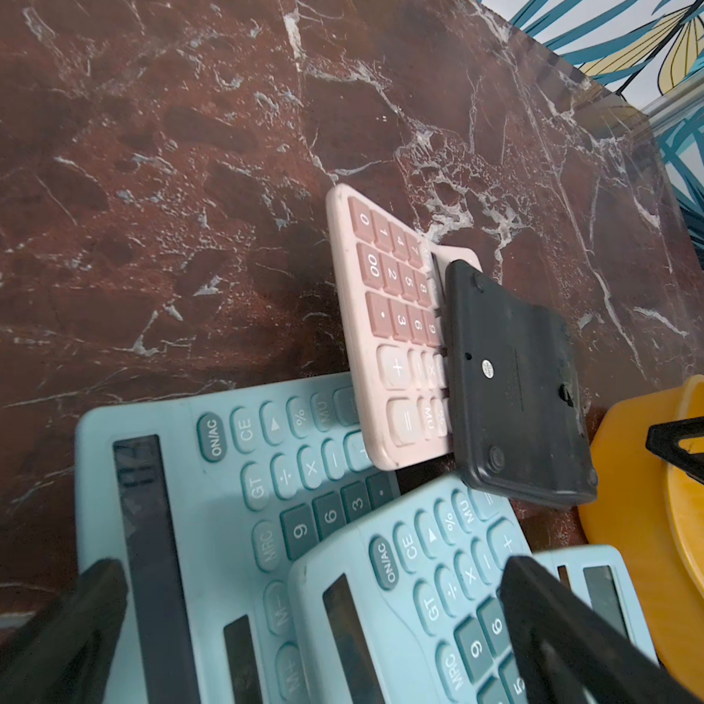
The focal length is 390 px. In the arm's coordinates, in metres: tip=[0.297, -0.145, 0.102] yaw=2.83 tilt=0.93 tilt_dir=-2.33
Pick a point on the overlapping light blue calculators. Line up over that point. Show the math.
Overlapping light blue calculators: at (213, 489)
Going straight down, the gripper lands at: (230, 548)
Error right in the image ≈ -0.007 m
Error up in the image ≈ 0.020 m
Image right, in the arm's axes = (cos(yaw), sin(yaw)) = (cos(2.83), sin(2.83)) = (-0.952, 0.307)
Image up, in the arm's axes = (-sin(yaw), cos(yaw)) = (-0.307, -0.952)
Move = error right × image right + error up × image up = -0.007 × (-0.952, 0.307) + 0.020 × (-0.307, -0.952) = (0.001, -0.021) m
Target = tip + move = (0.297, -0.145) + (0.001, -0.021) = (0.298, -0.166) m
Length of the move = √(0.001² + (-0.021)²) = 0.021 m
Lined up before moving (within 0.02 m)? 0.021 ≥ 0.02, so no
